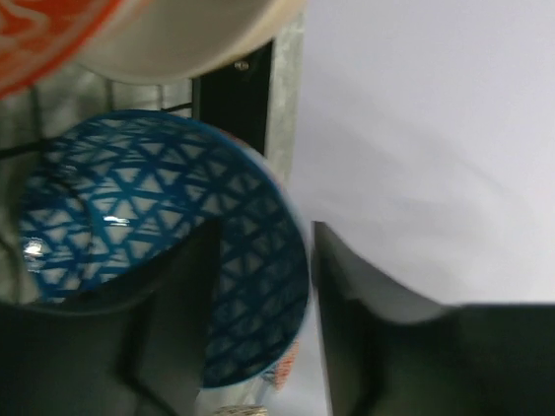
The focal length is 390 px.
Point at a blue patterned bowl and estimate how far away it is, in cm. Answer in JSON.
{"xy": [119, 188], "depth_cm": 17.9}
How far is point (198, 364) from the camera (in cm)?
10.6
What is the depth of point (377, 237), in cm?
56.5
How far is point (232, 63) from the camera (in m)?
0.210
